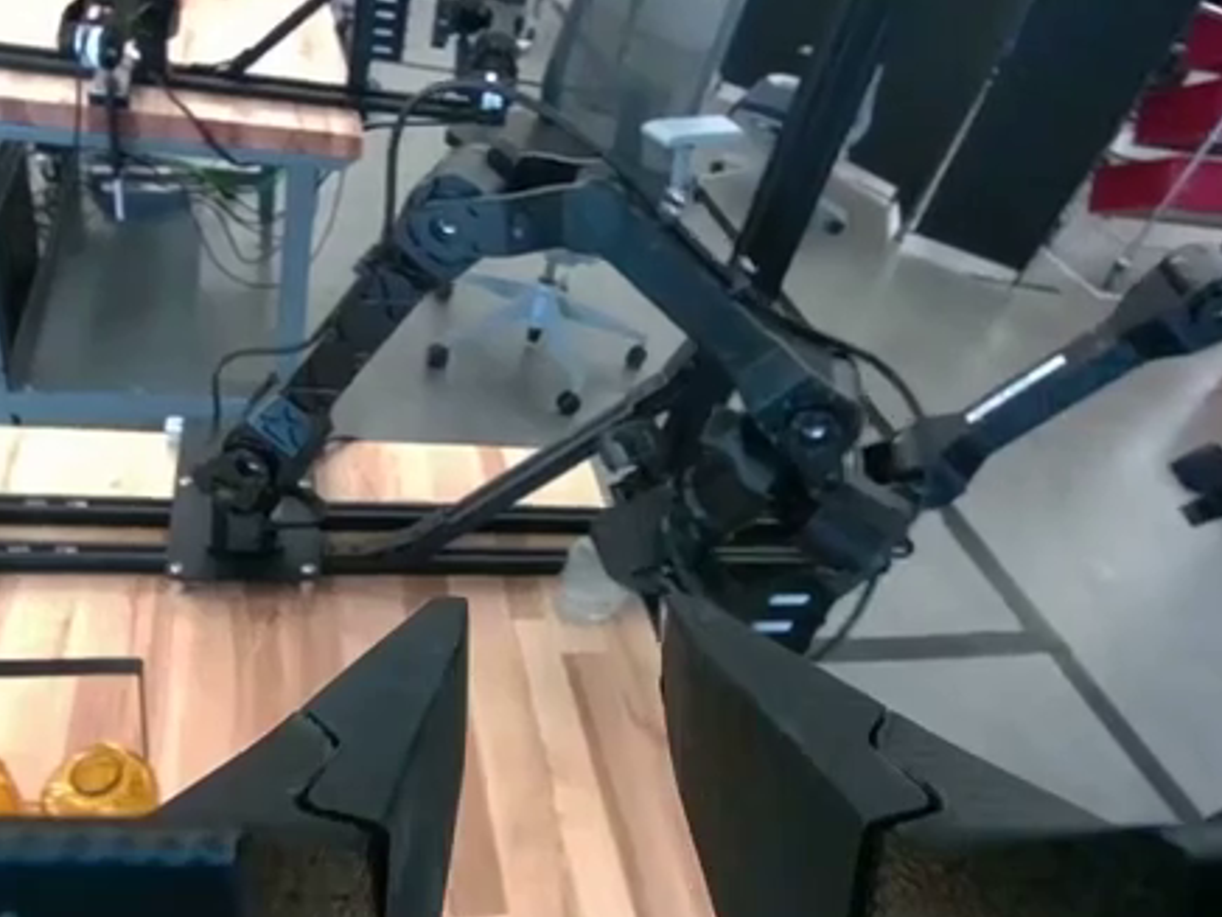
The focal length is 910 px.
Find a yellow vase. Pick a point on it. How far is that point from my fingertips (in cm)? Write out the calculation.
Where the fingertips would meet: pixel (577, 640), depth ≈ 11.0 cm
Yellow vase: pixel (105, 783), depth ≈ 48.3 cm
Ahead = object depth - fingertip depth = 48.3 - 11.0 = 37.3 cm
Right of the fingertips ≈ -21.8 cm
Down from the fingertips ≈ 14.3 cm
Total distance = √(ahead² + right² + down²) = √(37.3² + (-21.8)² + 14.3²) = 45.5 cm
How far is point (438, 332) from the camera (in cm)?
264.1
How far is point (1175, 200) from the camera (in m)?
4.10
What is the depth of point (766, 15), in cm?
339.6
